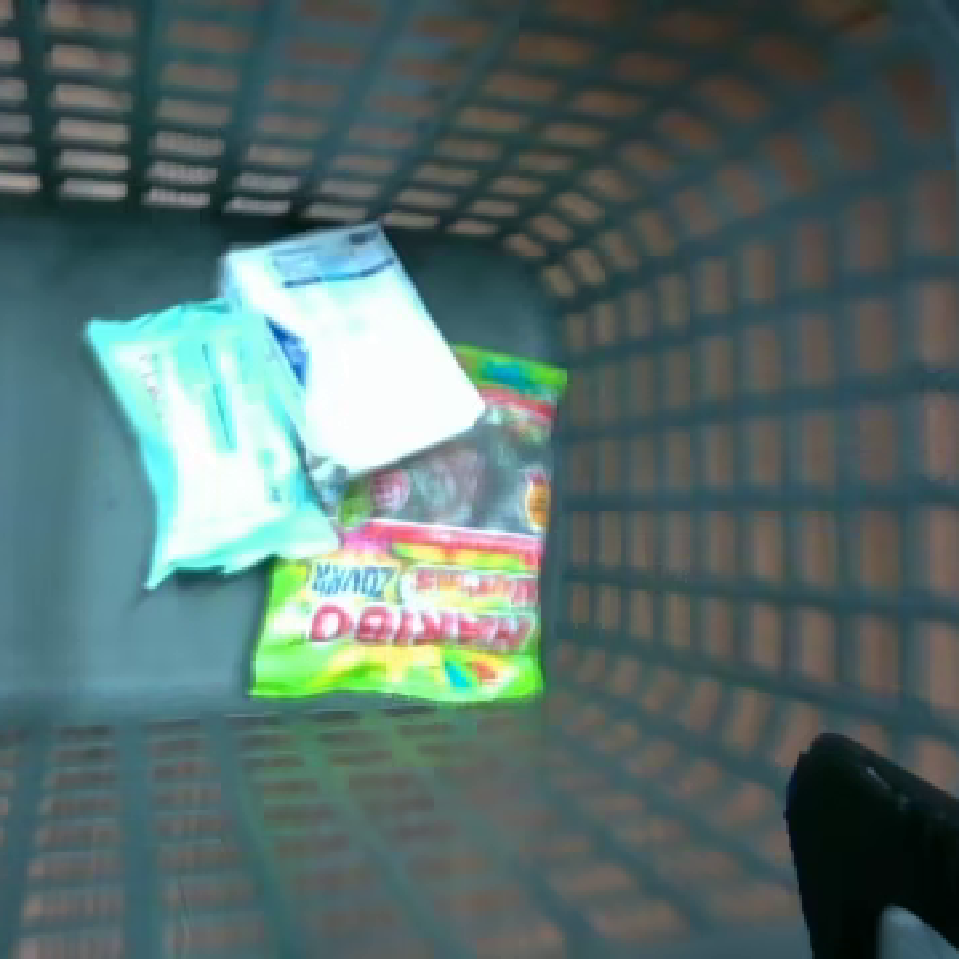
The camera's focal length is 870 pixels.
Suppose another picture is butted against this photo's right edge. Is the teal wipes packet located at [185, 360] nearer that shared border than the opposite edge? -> no
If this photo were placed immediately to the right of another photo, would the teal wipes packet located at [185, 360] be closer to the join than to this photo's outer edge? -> yes
